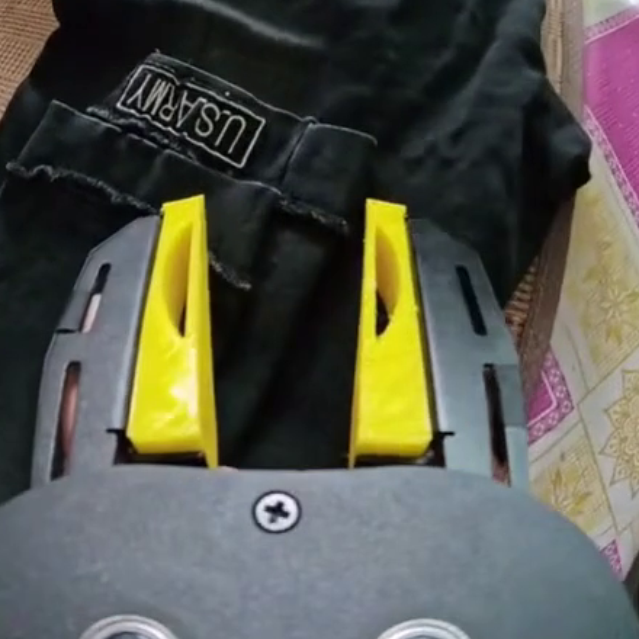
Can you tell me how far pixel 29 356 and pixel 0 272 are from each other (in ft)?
0.170

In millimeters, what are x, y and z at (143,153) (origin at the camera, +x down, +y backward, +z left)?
(-82, -187, 92)

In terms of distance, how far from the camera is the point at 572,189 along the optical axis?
200 millimetres

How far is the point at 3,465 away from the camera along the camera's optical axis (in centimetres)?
18.2

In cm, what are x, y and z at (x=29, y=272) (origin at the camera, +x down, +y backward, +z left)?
(-1.6, -19.0, 15.7)

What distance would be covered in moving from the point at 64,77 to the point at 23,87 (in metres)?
0.035

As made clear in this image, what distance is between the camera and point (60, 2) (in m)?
0.179

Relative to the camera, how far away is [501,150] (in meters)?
0.176

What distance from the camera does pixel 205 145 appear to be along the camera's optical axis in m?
0.186

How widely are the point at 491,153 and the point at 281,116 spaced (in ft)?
0.350

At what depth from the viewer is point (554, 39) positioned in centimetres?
21.4

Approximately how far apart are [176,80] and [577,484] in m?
0.307

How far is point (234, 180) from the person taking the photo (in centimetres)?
18.1

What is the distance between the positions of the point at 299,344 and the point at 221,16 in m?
0.194

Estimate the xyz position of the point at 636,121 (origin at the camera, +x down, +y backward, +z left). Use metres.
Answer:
(-0.117, -0.211, -0.224)

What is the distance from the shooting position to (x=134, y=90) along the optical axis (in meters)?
0.186

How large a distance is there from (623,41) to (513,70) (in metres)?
0.156

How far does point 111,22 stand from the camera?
19.1 centimetres
